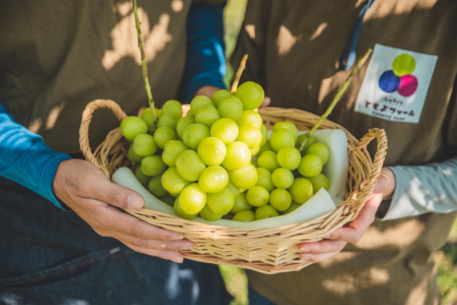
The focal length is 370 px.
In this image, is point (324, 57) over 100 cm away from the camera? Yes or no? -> no
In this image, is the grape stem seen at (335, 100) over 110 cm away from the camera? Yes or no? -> no
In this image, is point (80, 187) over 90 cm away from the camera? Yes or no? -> no
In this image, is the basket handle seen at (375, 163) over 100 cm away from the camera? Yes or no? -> no
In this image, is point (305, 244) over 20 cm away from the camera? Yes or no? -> yes
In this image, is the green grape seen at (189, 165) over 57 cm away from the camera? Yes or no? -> no
